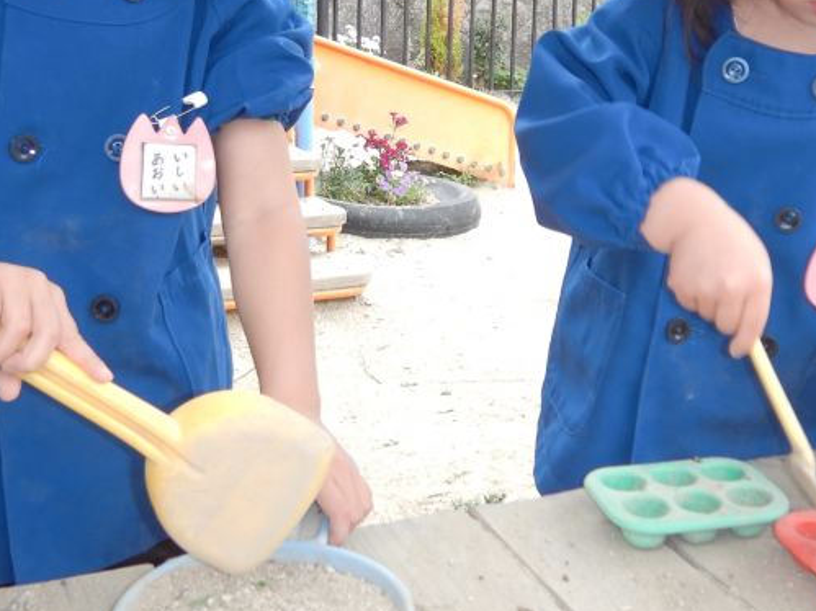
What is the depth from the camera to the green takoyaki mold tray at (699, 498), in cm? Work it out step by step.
Edges: (599, 510), (785, 493)
Physical size parallel to the image plane ≈ 15.9 cm
Size in pixels = √((785 − 599)² + (510 − 493)²) = 187 px
Focal length ≈ 1230 px
Depth = focal length × physical size ÷ size in pixels = 1230 × 15.9 ÷ 187 = 104.6 cm
